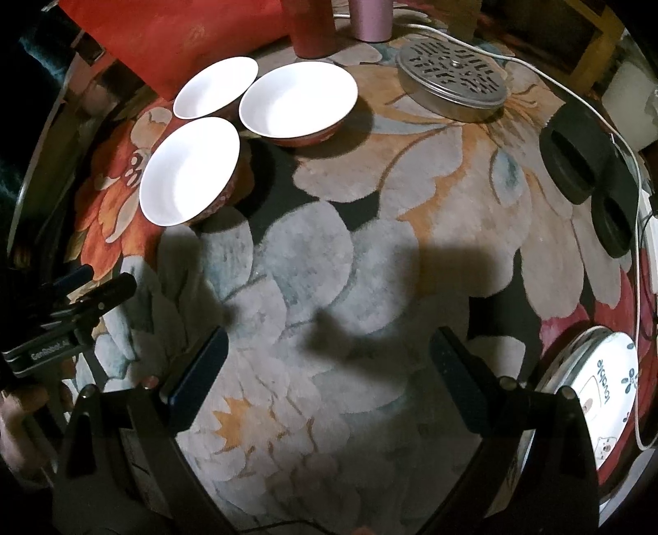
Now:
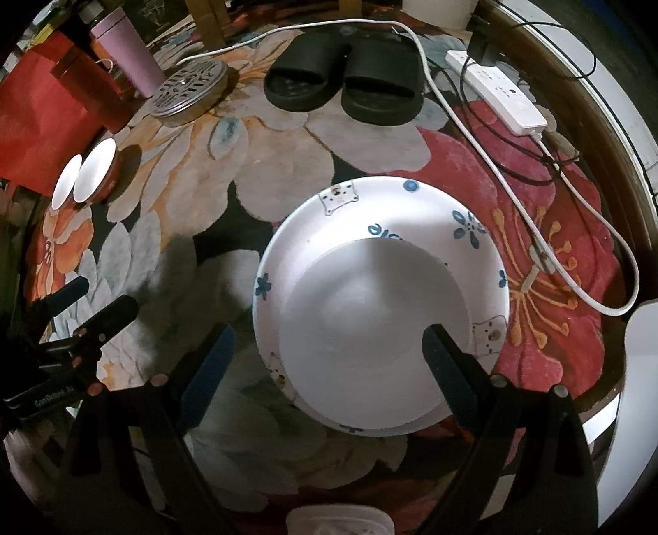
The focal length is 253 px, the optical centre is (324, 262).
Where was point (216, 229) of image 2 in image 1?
[492, 301]
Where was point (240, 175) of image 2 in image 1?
[526, 247]
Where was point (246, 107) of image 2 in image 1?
[523, 153]
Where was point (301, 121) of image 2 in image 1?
[569, 212]
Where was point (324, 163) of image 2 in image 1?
[579, 275]
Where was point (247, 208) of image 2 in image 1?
[528, 293]
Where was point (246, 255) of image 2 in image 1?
[516, 347]
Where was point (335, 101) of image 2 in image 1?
[587, 205]
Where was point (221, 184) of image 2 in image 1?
[507, 244]
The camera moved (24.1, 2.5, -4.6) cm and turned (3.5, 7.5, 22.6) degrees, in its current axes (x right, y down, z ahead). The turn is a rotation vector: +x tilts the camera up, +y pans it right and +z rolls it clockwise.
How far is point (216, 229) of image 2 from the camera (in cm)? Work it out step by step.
Match in image 1: (492, 301)
Lens distortion: too large to triangulate
Depth ≈ 24.2 cm
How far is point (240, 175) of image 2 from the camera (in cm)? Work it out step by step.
Match in image 1: (526, 247)
Lens distortion: too large to triangulate
Depth ≈ 25.5 cm
